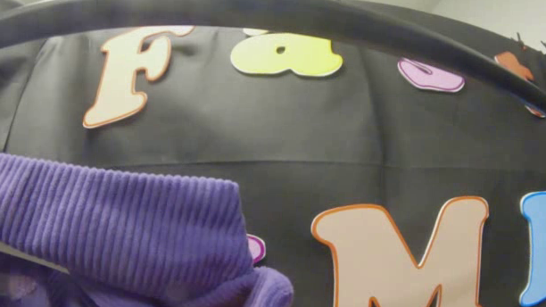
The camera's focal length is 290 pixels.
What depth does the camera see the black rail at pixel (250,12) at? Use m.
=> 0.078
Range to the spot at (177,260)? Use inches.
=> 4.2
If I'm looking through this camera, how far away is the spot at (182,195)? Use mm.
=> 120
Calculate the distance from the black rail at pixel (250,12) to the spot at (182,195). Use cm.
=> 8.8
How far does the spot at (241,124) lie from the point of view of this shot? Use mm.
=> 487
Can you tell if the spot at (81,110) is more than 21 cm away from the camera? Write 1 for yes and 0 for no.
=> 1
